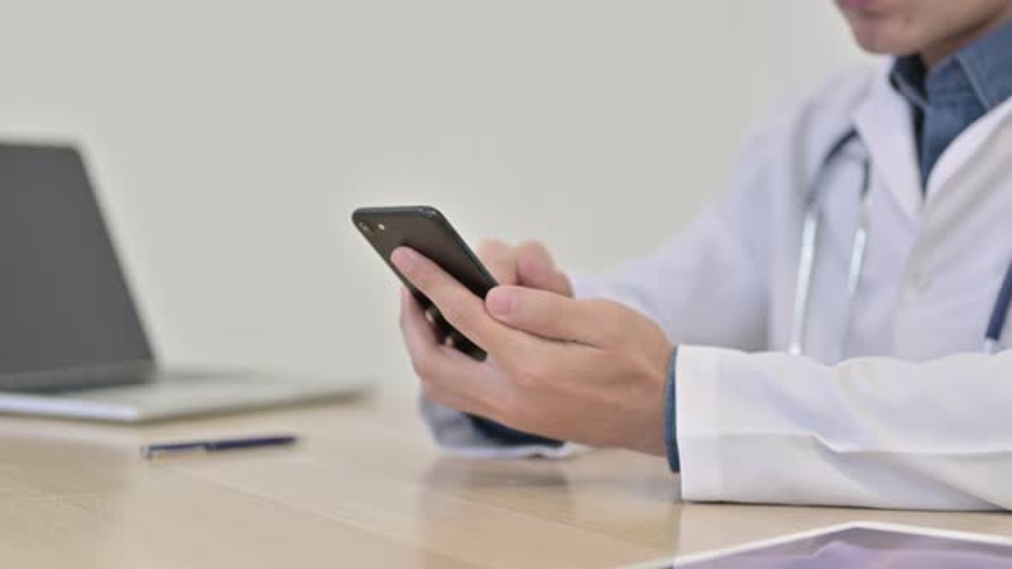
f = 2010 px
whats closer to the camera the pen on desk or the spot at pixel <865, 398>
The spot at pixel <865, 398>.
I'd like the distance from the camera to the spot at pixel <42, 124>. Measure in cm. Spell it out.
Two hundred thirty-four centimetres.
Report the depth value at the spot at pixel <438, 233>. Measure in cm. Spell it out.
One hundred forty-one centimetres.
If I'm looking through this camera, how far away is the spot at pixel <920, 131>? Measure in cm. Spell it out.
One hundred eighty-six centimetres.
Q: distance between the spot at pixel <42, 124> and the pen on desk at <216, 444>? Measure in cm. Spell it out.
Eighty-three centimetres.
